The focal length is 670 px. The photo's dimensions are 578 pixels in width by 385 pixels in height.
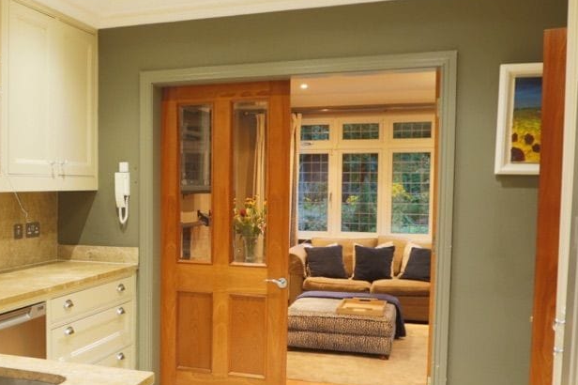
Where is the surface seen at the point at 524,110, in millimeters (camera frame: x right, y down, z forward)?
(1142, -402, 3808)

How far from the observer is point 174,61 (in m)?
4.22

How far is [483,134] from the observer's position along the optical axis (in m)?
3.88

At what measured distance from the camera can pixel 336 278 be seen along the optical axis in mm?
7891

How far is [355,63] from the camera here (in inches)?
158

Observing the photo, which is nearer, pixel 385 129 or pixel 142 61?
pixel 142 61

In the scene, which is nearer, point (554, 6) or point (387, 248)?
point (554, 6)

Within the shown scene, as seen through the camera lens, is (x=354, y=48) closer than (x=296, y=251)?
Yes

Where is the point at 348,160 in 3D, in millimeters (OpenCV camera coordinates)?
(700, -398, 9129)

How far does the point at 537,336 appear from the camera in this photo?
310cm

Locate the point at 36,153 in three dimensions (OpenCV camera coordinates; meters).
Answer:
(-1.40, -0.22, 3.57)

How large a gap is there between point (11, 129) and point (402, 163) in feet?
20.9

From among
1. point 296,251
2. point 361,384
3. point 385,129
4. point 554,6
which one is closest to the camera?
point 554,6

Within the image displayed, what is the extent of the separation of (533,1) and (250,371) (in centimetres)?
258

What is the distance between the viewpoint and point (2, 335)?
2.82 metres

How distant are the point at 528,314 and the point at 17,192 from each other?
9.41 ft

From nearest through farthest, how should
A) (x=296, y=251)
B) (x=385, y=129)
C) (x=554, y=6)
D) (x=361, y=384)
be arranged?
(x=554, y=6) < (x=361, y=384) < (x=296, y=251) < (x=385, y=129)

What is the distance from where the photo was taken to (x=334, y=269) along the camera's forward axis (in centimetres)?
792

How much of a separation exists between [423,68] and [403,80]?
374cm

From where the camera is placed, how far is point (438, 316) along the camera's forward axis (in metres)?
3.90

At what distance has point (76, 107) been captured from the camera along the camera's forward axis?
4.02 meters

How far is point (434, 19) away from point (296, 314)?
291 cm

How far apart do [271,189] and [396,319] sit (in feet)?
9.22
